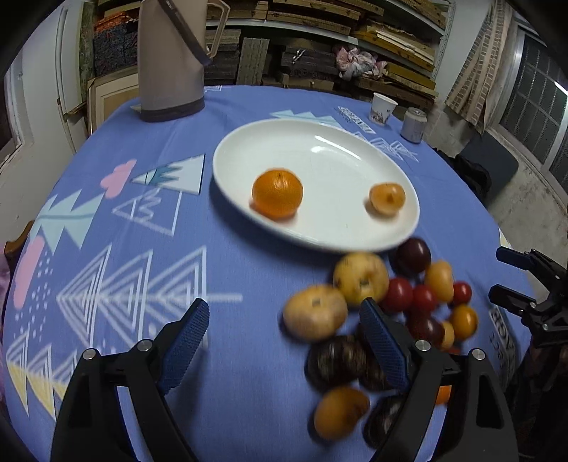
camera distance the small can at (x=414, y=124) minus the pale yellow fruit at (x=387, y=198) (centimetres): 22.3
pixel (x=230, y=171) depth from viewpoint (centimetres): 23.1
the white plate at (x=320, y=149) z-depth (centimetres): 31.7
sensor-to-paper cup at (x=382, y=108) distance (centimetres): 46.8
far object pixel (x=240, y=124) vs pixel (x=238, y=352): pixel (x=240, y=124)
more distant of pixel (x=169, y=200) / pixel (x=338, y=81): pixel (x=338, y=81)
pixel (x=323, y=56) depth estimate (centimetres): 100.6
